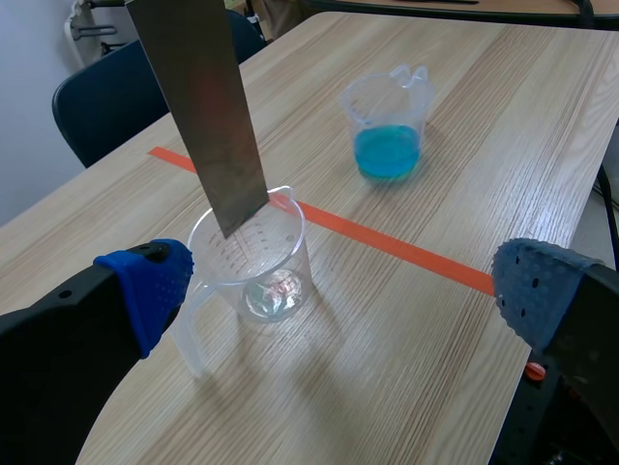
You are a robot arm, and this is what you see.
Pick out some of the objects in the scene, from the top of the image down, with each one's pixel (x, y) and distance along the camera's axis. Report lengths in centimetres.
- dark blue chair: [103, 105], 62.8 cm
- clear plastic measuring cup: [386, 112], 45.3 cm
- orange tape strip: [451, 269], 34.1 cm
- clear plastic measuring cup: [262, 270], 37.7 cm

